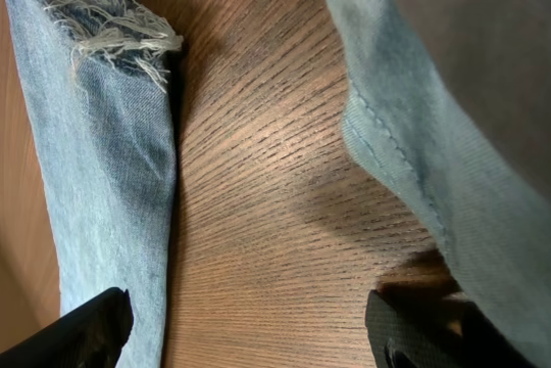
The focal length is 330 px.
Which way and how far, horizontally and vertically, to line the fingers up with the grey garment seen at (505, 235) in cm? No need to be exact. Reply in plain English.
Move 5 centimetres to the right and 4 centimetres up.

